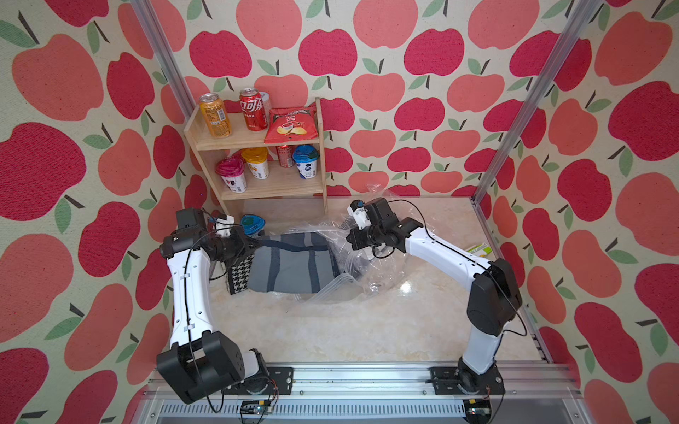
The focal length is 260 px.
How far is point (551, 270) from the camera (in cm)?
83.8
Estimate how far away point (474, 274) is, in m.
0.49
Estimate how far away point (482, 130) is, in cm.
101.2
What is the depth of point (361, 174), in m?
1.18
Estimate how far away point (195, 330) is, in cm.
41.1
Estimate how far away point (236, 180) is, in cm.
89.3
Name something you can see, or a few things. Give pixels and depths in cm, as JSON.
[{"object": "red chips bag", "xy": [299, 122], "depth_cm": 78.8}, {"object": "small red can", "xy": [284, 152], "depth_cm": 97.6}, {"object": "pink lid cup", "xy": [232, 169], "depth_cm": 87.7}, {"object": "red cola can", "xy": [251, 100], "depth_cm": 74.9}, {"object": "wooden two-tier shelf", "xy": [240, 165], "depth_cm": 89.8}, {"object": "yellow lid cup", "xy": [256, 158], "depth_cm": 92.7}]
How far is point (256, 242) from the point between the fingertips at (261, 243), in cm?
1.9
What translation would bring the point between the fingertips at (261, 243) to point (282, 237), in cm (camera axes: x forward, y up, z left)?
4.8, 1.6, -5.2
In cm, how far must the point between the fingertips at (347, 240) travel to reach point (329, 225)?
8.0
